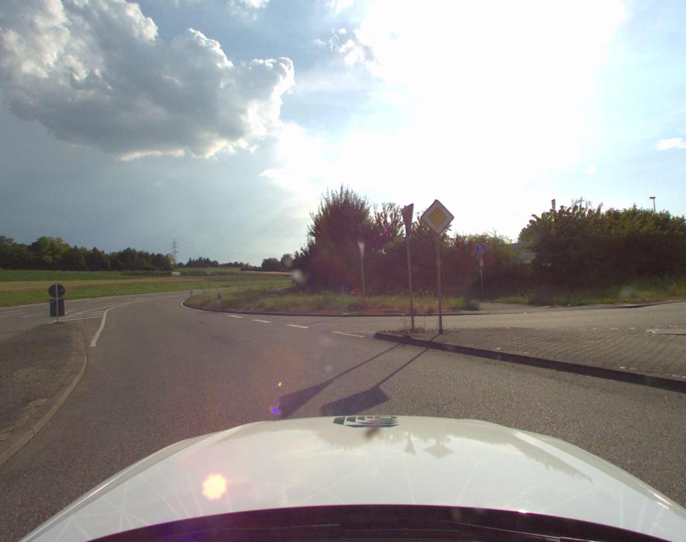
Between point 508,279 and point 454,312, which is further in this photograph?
point 508,279

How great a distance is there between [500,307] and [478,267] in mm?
6374

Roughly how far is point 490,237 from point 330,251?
12.5 metres

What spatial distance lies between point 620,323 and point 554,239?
14.1 metres

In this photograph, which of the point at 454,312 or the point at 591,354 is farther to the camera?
the point at 454,312

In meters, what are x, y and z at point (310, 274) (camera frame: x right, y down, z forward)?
(-2.94, 0.35, 36.08)

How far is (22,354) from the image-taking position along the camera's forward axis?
374 inches

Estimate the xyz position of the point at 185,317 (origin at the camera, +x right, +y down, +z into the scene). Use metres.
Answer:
(-7.71, 2.27, 19.65)

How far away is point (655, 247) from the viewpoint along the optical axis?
2500 centimetres

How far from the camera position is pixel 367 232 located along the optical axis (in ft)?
108

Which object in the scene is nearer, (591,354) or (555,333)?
(591,354)

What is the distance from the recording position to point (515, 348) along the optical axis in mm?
6823

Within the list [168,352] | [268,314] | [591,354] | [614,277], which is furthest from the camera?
[614,277]

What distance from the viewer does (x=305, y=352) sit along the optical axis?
8.12 metres

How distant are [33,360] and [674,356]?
39.9ft

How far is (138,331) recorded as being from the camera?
14401mm

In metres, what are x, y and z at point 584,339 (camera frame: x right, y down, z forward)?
(4.95, 1.38, 7.78)

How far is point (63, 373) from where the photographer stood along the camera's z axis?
7.03 metres

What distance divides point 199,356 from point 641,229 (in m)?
26.1

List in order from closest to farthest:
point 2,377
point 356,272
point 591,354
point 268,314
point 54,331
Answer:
point 591,354 → point 2,377 → point 54,331 → point 268,314 → point 356,272

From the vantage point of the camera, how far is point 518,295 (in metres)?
21.8

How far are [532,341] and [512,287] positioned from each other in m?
16.6

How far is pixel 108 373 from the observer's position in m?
7.35
